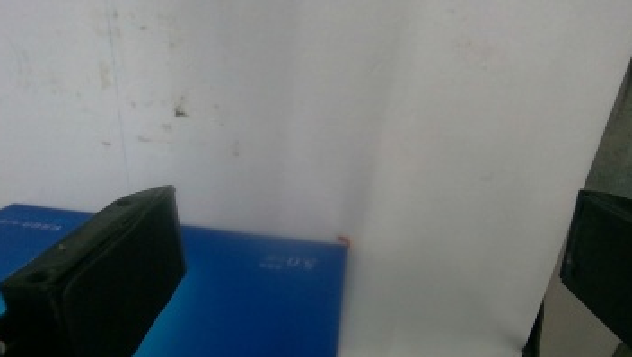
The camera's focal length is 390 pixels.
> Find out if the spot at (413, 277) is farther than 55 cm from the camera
No.
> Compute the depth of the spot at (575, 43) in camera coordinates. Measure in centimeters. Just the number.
21.0
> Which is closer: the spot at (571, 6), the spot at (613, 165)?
spot at (571, 6)
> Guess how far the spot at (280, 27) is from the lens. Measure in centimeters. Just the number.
22.5
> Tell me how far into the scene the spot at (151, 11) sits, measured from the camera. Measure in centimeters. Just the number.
23.1
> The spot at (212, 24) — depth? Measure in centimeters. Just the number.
22.9
